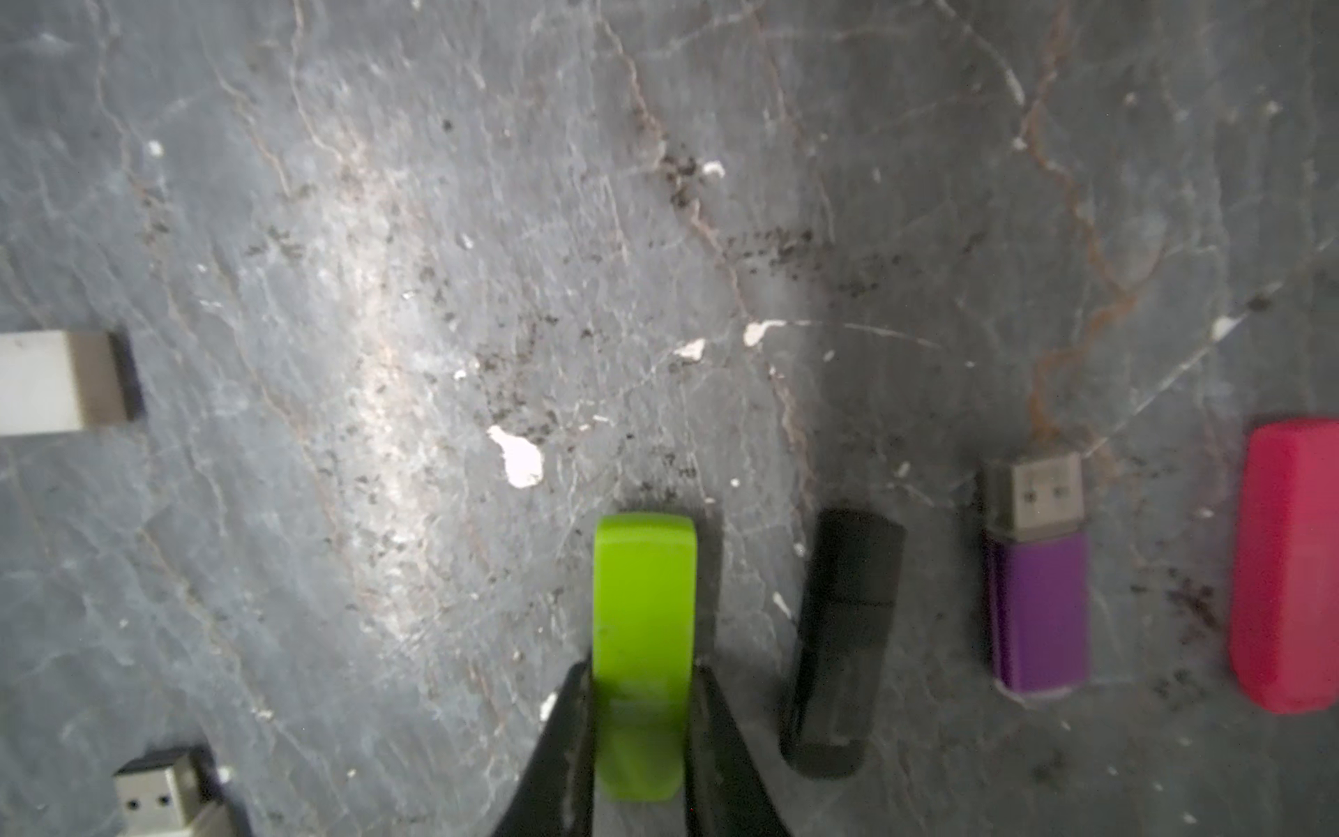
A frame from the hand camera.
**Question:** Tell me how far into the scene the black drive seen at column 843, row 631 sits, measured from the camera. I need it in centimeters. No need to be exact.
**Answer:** 9 cm

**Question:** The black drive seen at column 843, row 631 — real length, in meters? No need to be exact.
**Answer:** 0.05 m

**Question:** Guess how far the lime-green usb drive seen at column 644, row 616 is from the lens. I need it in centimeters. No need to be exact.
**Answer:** 9 cm

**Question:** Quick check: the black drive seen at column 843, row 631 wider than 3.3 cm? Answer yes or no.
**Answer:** No

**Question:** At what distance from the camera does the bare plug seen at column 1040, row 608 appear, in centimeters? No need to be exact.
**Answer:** 9 cm

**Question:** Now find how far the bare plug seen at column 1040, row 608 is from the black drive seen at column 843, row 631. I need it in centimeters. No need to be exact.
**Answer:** 4 cm

